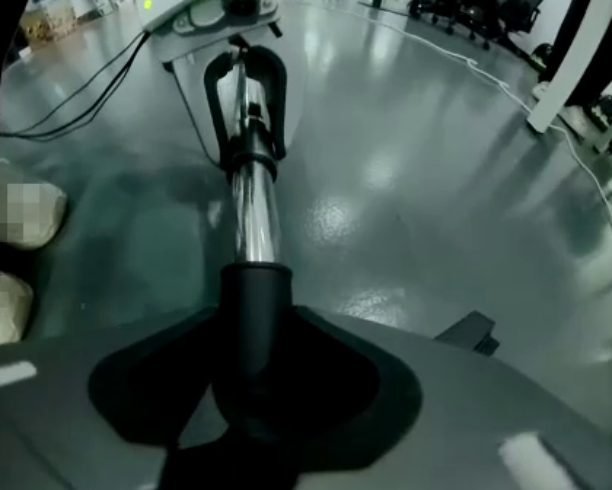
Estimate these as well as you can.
<question>distance camera pixel (163,51)
I need it in mm. A rough figure will do.</question>
<answer>113</answer>
<question>What distance separates pixel (292,76) from the camera in mm? A rough figure will do.</question>
<answer>156</answer>
<question>pixel (194,86) or pixel (388,16) nearer to camera</question>
<answer>pixel (194,86)</answer>
<question>So how far is pixel (56,247) from pixel (274,73) in mm? A rough figure will do.</question>
<answer>320</answer>
